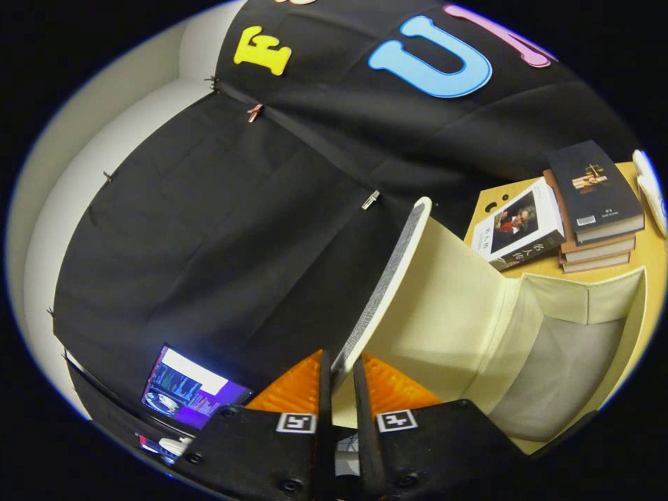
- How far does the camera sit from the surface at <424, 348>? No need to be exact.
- 17 cm from the camera.
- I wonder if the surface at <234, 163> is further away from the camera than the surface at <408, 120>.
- Yes
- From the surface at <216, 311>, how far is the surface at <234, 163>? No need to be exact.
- Approximately 71 cm.
